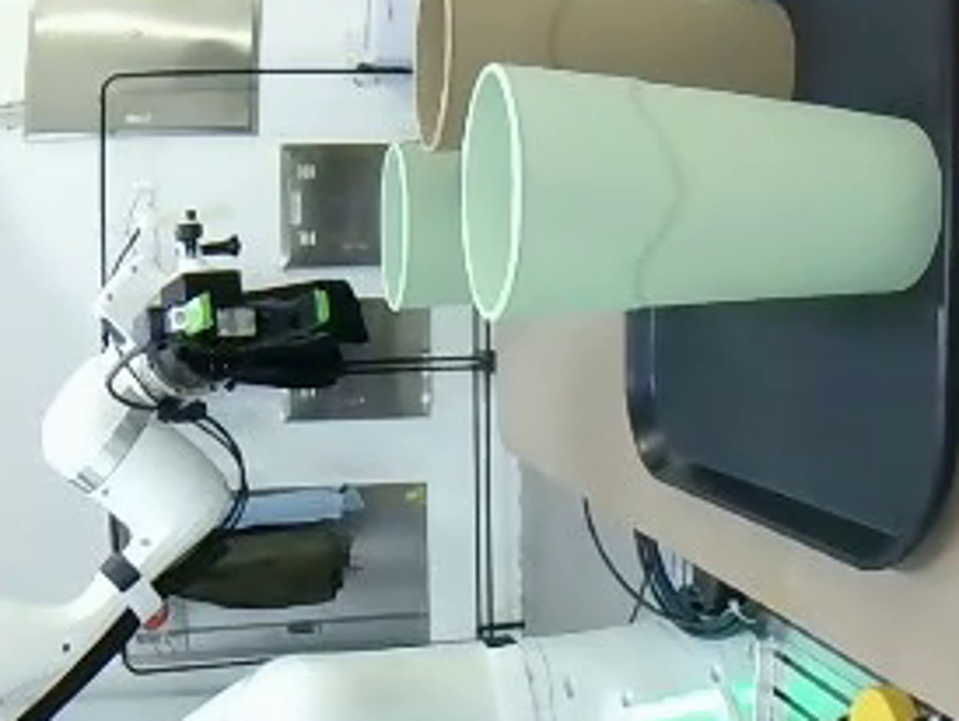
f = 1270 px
Sweeping upward from the bottom border of the picture, would the mint cup at pixel <614, 190> be reached after the tan cup at pixel <481, 8>?

no

Viewed upside down, would the tan cup at pixel <481, 8> look higher in the photo than the mint cup at pixel <614, 190>?

no

Would the tray at pixel <817, 418> sit on the right once the photo is rotated through 180 degrees?

no

